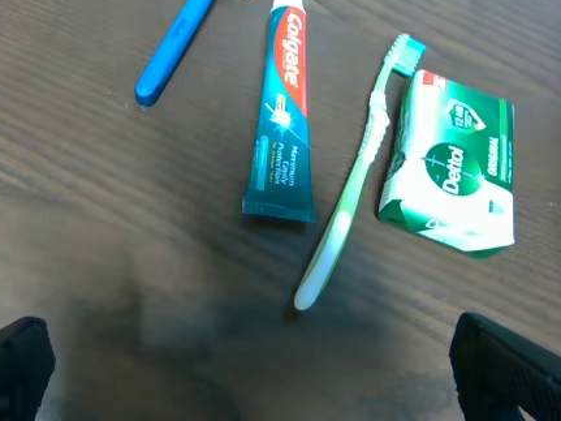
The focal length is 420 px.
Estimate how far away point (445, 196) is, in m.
0.186
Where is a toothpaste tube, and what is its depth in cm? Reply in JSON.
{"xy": [280, 190], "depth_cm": 19.5}
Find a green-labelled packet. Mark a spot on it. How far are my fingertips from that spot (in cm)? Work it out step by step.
Where the fingertips would meet: pixel (236, 337), depth ≈ 9.5 cm
Green-labelled packet: pixel (448, 190), depth ≈ 18.7 cm
Ahead = object depth - fingertip depth = 18.7 - 9.5 = 9.2 cm
Right of the fingertips ≈ 9.3 cm
Down from the fingertips ≈ -3.2 cm
Total distance = √(ahead² + right² + down²) = √(9.2² + 9.3² + (-3.2)²) = 13.5 cm
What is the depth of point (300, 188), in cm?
19.7
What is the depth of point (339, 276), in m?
0.190
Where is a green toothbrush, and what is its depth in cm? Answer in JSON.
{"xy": [408, 50], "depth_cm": 25.4}
